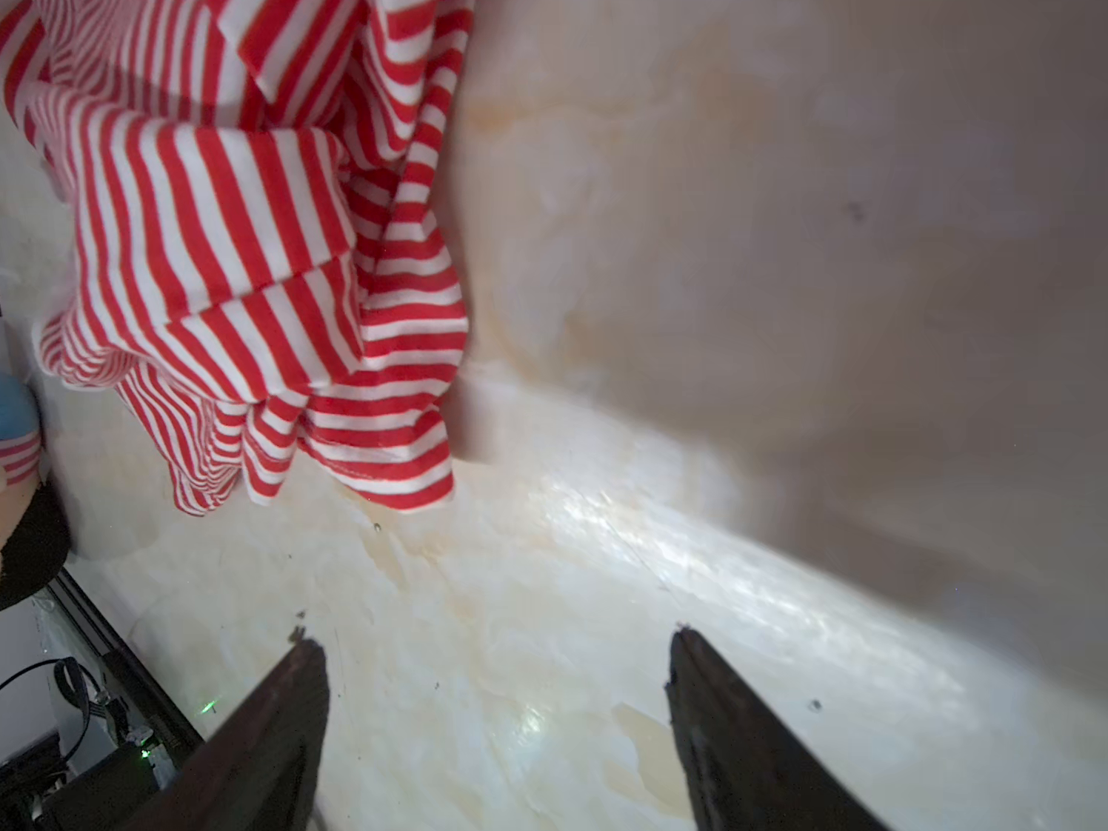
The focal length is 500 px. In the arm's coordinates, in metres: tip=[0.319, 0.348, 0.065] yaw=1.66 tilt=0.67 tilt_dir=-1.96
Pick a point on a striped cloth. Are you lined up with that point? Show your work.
Striped cloth: at (227, 94)
Going straight down, the gripper lands at: (601, 546)
Error right in the image ≈ -0.062 m
Error up in the image ≈ 0.103 m
Image right, in the arm's axes = (cos(yaw), sin(yaw)) = (cos(1.66), sin(1.66)) = (-0.089, 0.996)
Image up, in the arm's axes = (-sin(yaw), cos(yaw)) = (-0.996, -0.089)
Move = error right · image right + error up · image up = -0.062 · (-0.089, 0.996) + 0.103 · (-0.996, -0.089) = (-0.097, -0.071) m
Goal = tip + move = (0.319, 0.348) + (-0.097, -0.071) = (0.222, 0.277) m
Distance to move = √((-0.097)² + (-0.071)²) = 0.120 m
Lined up (within 0.02 m)? 0.120 ≥ 0.02, so no
